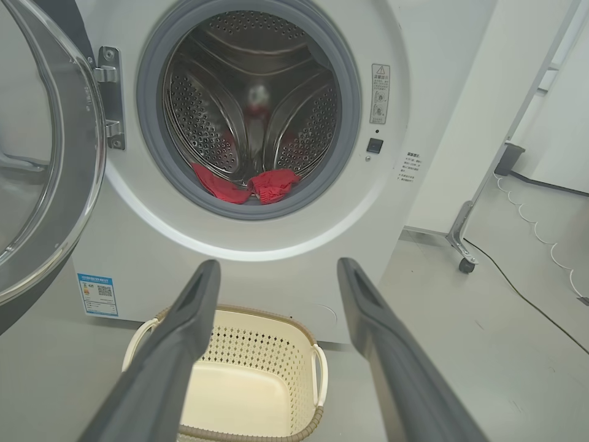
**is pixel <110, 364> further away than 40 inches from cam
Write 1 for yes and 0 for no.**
0

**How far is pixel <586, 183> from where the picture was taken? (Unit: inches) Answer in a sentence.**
It's about 108.4 inches away.

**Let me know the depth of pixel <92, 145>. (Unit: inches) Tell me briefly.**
About 11.1 inches.

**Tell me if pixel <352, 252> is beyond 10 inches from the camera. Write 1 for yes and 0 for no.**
1

